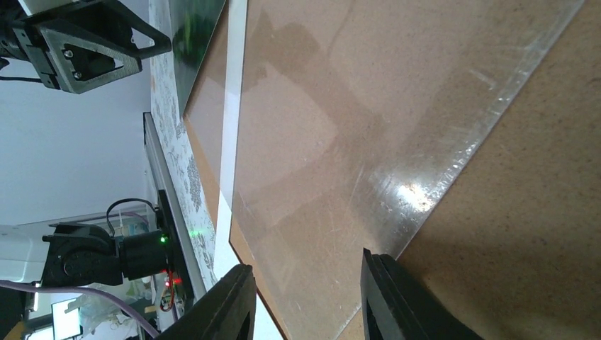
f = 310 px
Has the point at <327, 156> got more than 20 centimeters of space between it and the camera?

No.

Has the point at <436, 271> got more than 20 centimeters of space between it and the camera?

No.

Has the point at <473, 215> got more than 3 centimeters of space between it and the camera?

Yes.

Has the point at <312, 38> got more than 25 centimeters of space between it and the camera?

No.

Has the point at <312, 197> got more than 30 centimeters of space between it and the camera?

No.

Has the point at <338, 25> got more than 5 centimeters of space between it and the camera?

Yes.

